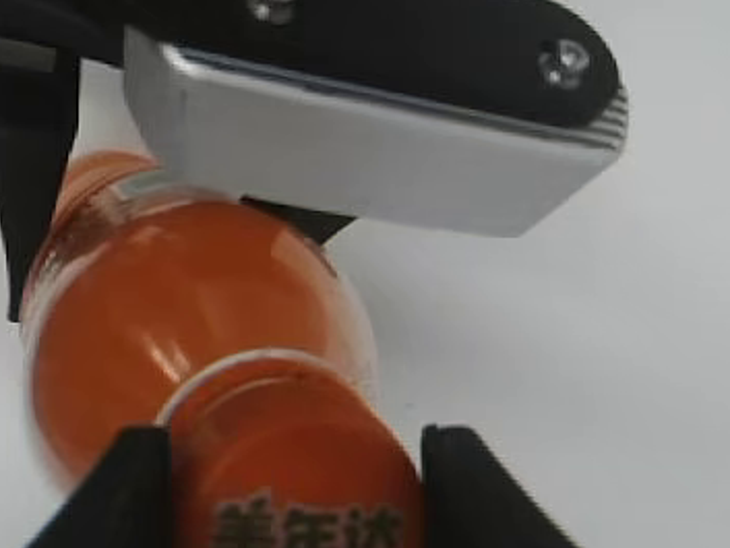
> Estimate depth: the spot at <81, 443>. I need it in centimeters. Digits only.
15.5
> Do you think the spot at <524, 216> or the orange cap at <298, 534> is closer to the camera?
orange cap at <298, 534>
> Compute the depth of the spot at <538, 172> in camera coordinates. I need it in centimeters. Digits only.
15.0
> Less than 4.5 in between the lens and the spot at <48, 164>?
No.
